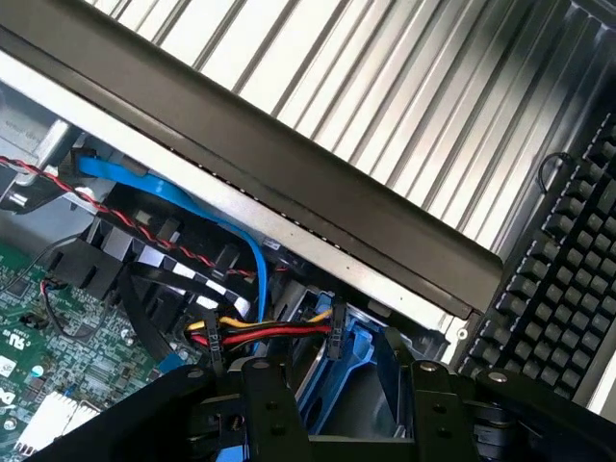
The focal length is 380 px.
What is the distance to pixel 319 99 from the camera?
34.4 centimetres

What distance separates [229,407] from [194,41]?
12.76 inches

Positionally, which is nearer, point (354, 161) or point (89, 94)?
point (89, 94)

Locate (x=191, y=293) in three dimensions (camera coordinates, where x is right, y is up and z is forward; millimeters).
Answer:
(-69, -34, 225)

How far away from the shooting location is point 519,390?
95 mm

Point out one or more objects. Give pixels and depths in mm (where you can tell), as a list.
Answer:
- disk (333, 381): 207 mm
- light blue data cable (198, 208)
- case wall (289, 208): 160 mm

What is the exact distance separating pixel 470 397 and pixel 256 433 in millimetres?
61

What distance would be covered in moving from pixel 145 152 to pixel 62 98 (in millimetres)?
39

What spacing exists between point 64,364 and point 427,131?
36.2 cm

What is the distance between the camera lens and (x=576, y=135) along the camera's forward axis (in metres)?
0.37

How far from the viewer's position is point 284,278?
0.24 meters

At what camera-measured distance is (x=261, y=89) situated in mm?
336

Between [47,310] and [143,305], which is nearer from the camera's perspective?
[143,305]

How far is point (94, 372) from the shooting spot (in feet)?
0.93

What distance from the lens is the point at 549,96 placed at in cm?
37.3

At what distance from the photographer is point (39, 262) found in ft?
0.93

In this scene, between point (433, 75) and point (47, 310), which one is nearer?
point (47, 310)

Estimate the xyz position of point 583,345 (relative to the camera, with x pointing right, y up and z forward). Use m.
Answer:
(0.244, -0.097, 0.331)
